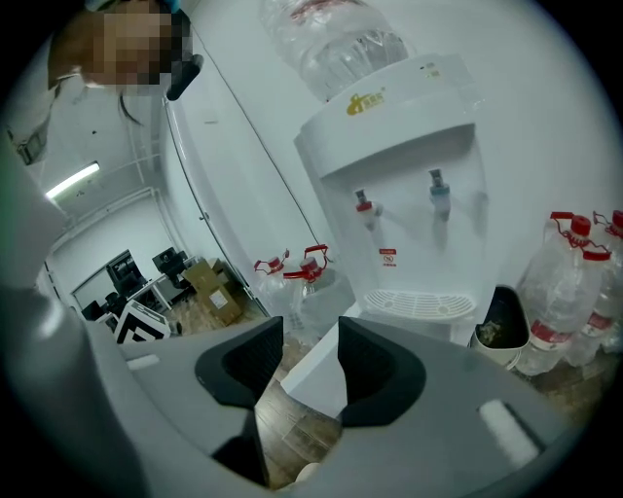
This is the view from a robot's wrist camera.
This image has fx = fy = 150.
Could you check which is nearer to the camera, the drip tray seen at (418,303) or the spot at (237,313)? the drip tray seen at (418,303)
Is the spot at (293,126) at a shallower depth than the door seen at (316,374)? Yes or no? no
Find the depth of the spot at (422,147). approximately 6 inches
The spot at (324,262) or the spot at (265,376): which one is farther away from the camera? the spot at (324,262)
Compute the depth of the spot at (329,306) in camera coordinates. approximately 18 inches
From this vantage point, how far off is the spot at (405,131)? approximately 5 inches
Say how far the door seen at (316,374) is from the spot at (237,313). approximately 52 inches
